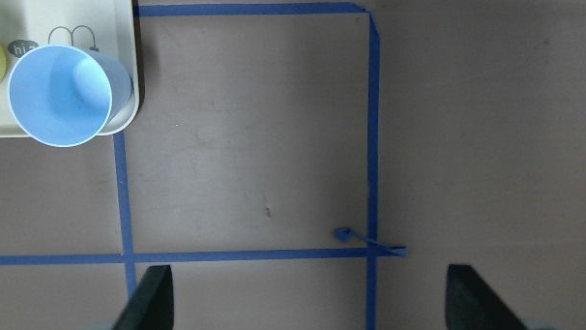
Question: up or down in the cam view to aim at the blue cup @ column 67, row 90
Answer: Up

Question: Left or right of the claw is the blue cup @ column 67, row 90?
Answer: Left

Question: Robot, how far forward along the tool axis is the blue cup @ column 67, row 90 from your fingertips? A rough figure will do.
Answer: 0.24 m

